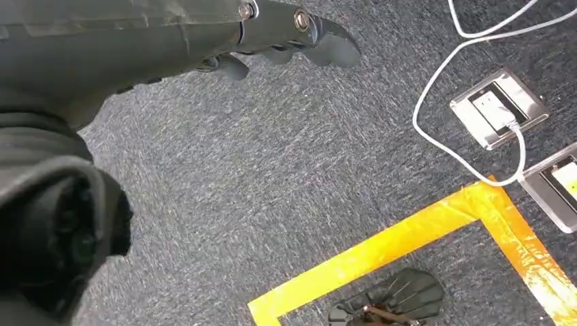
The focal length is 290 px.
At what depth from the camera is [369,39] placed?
0.626 meters

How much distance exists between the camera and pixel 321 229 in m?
0.642

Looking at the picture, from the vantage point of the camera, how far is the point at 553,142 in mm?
479

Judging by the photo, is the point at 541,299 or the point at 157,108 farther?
the point at 157,108

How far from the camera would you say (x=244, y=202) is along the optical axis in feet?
2.391

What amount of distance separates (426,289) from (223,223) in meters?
0.484

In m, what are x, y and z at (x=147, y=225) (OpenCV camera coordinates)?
(-0.432, 0.180, 0.860)

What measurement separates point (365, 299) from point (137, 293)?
0.680 m

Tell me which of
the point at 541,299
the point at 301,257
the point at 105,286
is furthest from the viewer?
the point at 105,286

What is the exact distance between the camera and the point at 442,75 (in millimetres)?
560

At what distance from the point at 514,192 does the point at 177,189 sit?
778mm

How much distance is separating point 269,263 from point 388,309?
28.0 centimetres

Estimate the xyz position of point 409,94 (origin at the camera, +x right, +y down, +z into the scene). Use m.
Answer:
(0.232, -0.141, 0.584)

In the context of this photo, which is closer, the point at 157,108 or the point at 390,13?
the point at 390,13

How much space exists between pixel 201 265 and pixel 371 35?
27.53 inches

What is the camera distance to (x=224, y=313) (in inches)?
28.87

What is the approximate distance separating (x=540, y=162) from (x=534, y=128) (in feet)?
0.193

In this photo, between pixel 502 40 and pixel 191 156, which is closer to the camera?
pixel 502 40

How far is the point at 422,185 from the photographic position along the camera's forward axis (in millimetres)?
562

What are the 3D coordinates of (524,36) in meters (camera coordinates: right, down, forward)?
(0.407, -0.226, 0.506)

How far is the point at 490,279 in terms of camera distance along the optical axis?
0.503 meters

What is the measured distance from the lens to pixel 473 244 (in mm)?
517

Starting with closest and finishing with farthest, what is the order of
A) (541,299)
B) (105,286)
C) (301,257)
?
(541,299) → (301,257) → (105,286)
